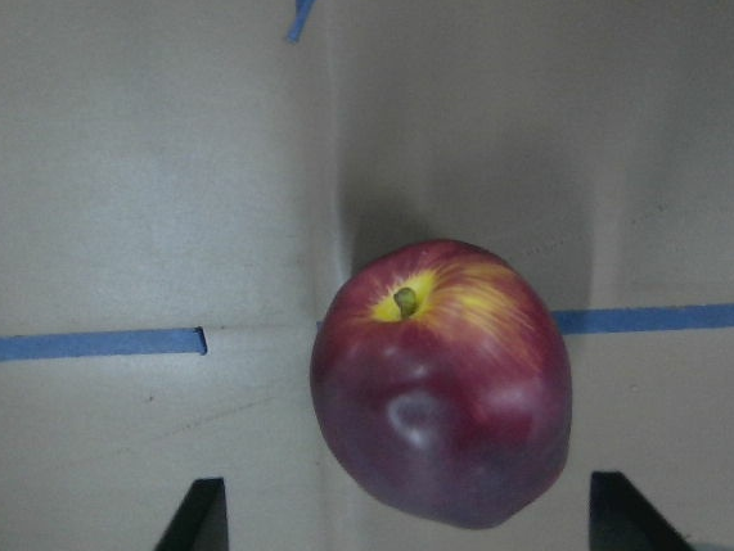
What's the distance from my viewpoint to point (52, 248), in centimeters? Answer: approximately 20.1 centimeters
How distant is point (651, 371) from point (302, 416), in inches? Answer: approximately 5.3 inches
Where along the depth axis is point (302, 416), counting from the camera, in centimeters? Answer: approximately 23.1 centimeters
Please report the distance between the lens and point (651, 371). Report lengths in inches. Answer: approximately 9.0 inches
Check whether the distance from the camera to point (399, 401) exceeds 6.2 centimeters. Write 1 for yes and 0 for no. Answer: 1
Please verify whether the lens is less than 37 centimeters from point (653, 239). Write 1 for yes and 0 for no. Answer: 1
